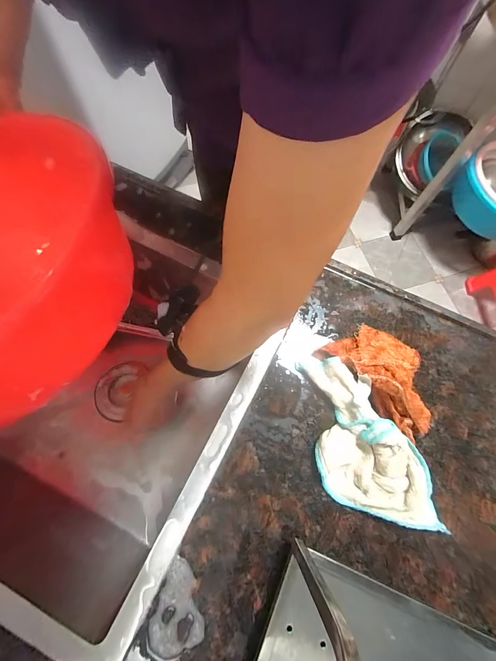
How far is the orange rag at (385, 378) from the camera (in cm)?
34.2
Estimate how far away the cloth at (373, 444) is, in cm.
31.5
